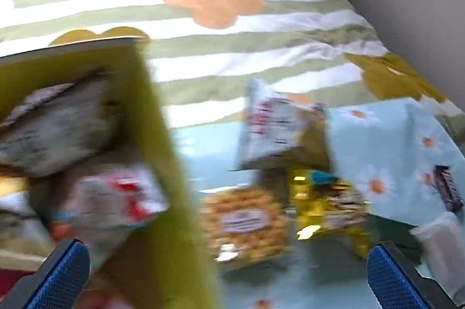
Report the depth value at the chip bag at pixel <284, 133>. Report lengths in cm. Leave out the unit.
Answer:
34.2
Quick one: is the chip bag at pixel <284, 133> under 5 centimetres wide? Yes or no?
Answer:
No
